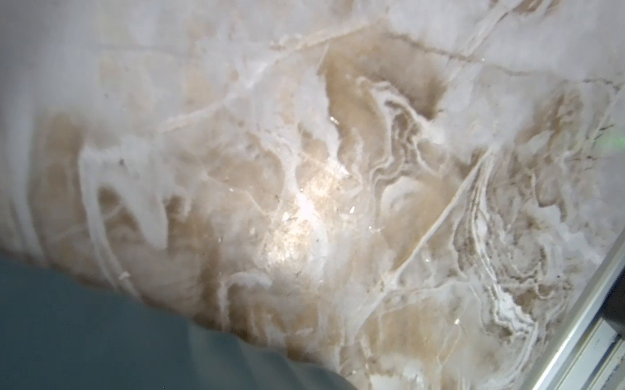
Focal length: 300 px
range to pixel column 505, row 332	147 mm
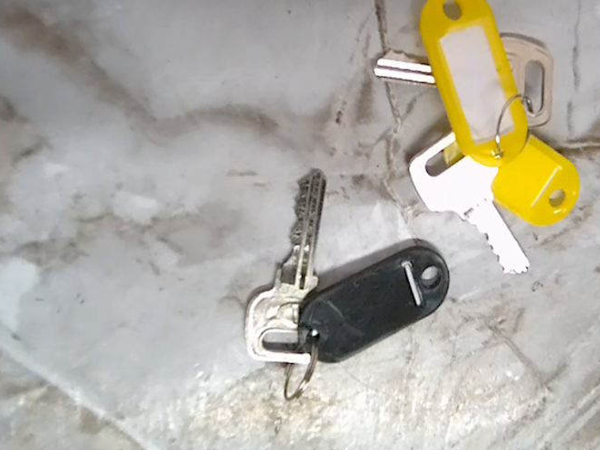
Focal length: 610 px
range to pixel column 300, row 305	184 mm
